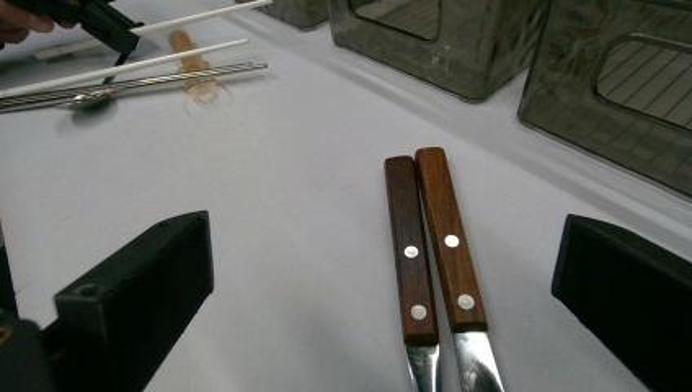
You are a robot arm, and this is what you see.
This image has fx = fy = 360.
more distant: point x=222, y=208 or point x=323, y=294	point x=222, y=208
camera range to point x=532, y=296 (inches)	5
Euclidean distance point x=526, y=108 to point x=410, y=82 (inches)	3
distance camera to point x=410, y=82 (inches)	10
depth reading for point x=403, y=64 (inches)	10
